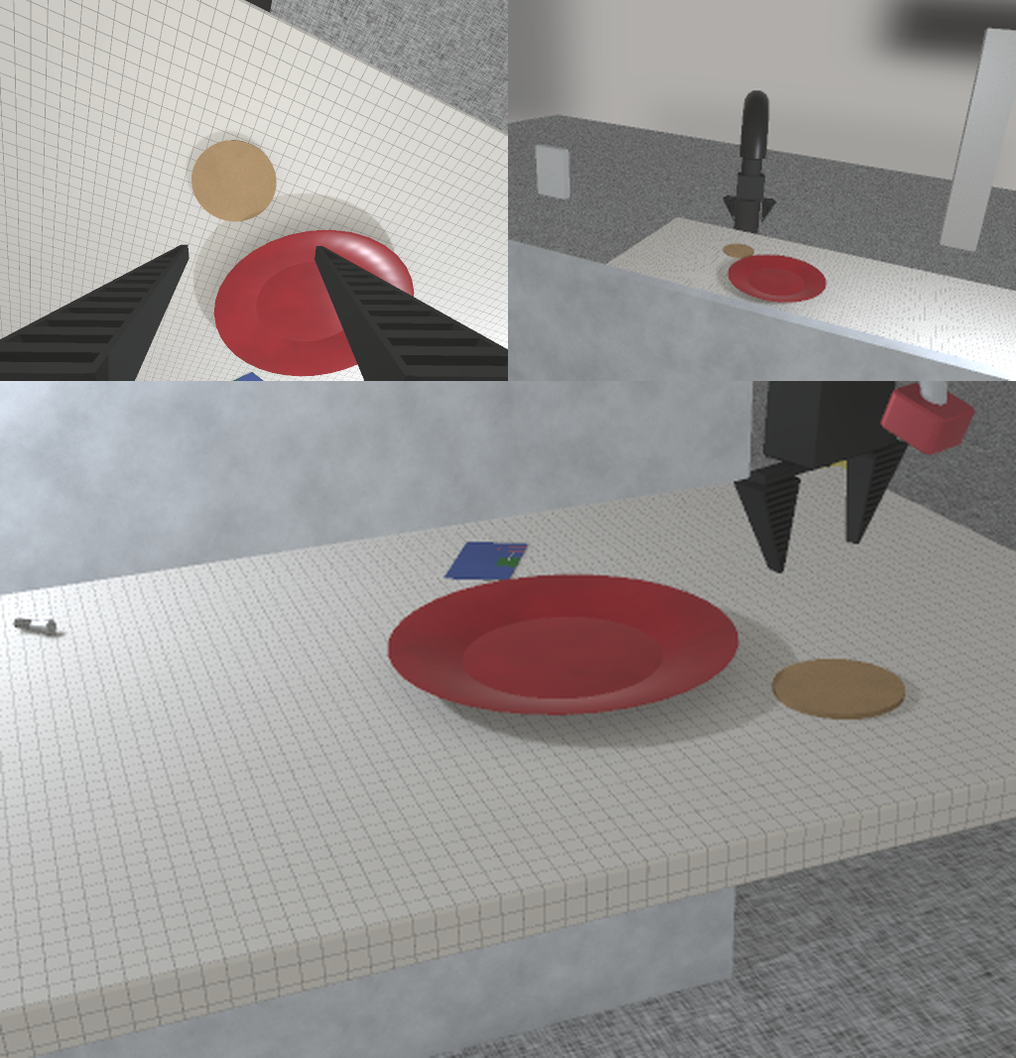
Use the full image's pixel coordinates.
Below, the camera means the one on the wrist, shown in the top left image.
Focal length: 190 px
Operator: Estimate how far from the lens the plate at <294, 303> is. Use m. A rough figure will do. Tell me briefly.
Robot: Seen from the camera, the plate at <294, 303> lies at a depth of 0.24 meters.
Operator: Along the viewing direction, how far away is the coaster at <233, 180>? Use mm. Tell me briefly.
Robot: The distance from the camera to the coaster at <233, 180> is 186 millimeters.
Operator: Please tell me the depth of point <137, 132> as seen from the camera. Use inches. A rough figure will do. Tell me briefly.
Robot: Relative to the camera, point <137, 132> sits at a depth of 7 inches.
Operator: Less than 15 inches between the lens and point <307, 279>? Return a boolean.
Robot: true
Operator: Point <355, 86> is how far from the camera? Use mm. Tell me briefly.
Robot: In camera coordinates, point <355, 86> has a depth of 163 millimeters.
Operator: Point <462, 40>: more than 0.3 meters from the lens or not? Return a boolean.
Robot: true
